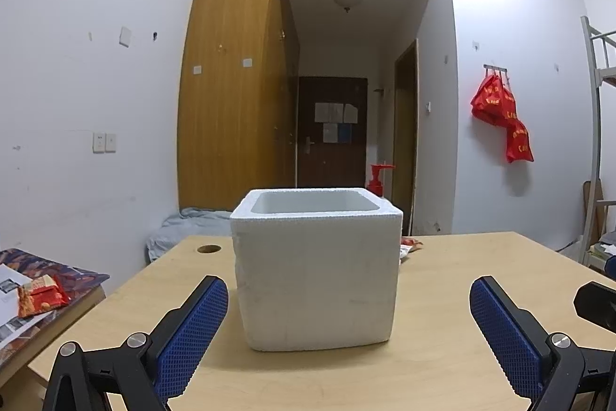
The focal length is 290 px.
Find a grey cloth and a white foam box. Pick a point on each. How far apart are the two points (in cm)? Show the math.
Grey cloth: at (193, 221), depth ≈ 159.4 cm
White foam box: at (316, 253), depth ≈ 27.7 cm
Difference across the image ≈ 92.2 cm
Depth difference = 159.4 − 27.7 = 131.7 cm
Distance = √(difference across the image² + depth difference²) = √(92.2² + 131.7²) = 160.8 cm
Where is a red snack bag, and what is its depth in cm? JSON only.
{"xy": [517, 136], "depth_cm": 169.0}
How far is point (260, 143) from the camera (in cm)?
184.9
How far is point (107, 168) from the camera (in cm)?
98.2
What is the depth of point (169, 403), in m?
0.179
